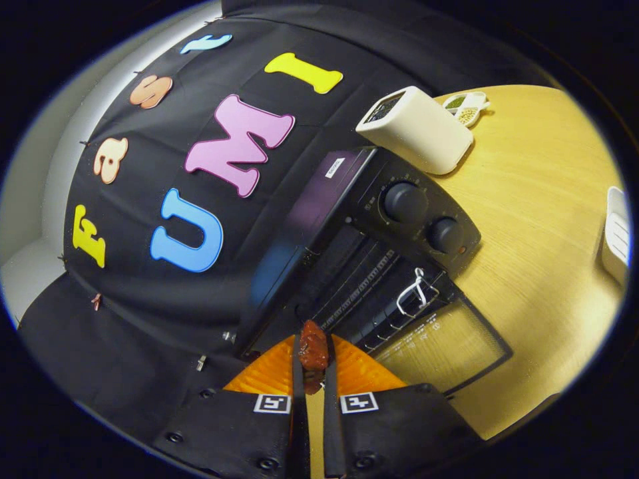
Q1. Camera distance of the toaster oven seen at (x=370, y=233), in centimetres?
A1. around 17.1 cm

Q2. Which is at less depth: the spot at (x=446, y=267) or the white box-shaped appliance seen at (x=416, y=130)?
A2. the spot at (x=446, y=267)

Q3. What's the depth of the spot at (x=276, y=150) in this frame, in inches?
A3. around 26.2 in

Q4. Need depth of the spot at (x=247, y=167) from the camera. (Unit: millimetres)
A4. around 677 mm

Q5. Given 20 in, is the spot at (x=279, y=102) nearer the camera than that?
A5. no

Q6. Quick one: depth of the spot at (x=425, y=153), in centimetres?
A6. around 29.2 cm

